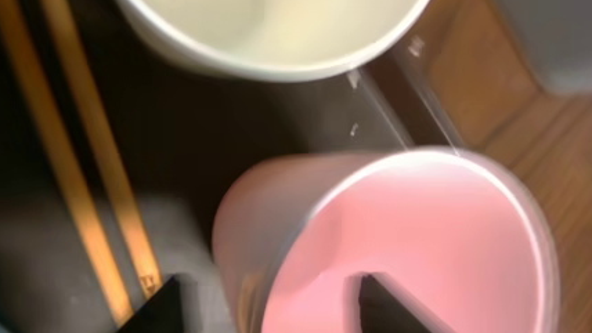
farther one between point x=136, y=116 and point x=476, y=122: point x=476, y=122
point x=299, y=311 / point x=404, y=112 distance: 4 inches
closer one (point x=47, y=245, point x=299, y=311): point x=47, y=245
